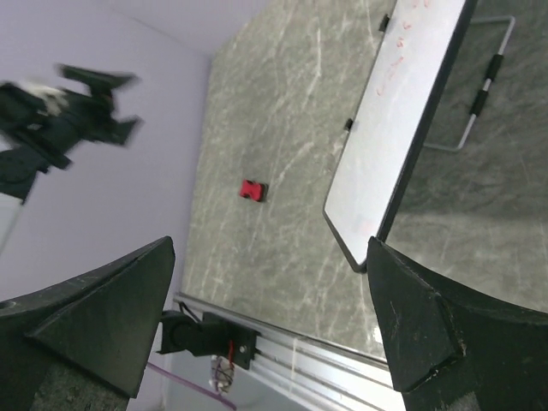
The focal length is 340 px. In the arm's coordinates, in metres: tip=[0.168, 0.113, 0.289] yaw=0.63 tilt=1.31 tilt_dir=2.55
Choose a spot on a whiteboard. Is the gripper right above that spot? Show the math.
Whiteboard: at (426, 29)
Spot straight below the gripper: (513, 270)
Gap right in the image: about 0.025 m, ignoring height (the point only appears left of the landing spot because of the viewpoint)
Gap up in the image: about 0.165 m
Image right, in the arm's axes = (cos(yaw), sin(yaw)) = (cos(0.63), sin(0.63)) = (0.808, 0.589)
Image up, in the arm's axes = (-sin(yaw), cos(yaw)) = (-0.589, 0.808)
Move = gap right * image right + gap up * image up = 0.025 * (0.808, 0.589) + 0.165 * (-0.589, 0.808) = (-0.077, 0.148) m
Goal = tip + move = (0.168, 0.113) + (-0.077, 0.148) = (0.091, 0.261) m
Distance to move = sqrt((-0.077)^2 + 0.148^2) = 0.167 m
Lined up (within 0.02 m)? 0.167 >= 0.02, so no
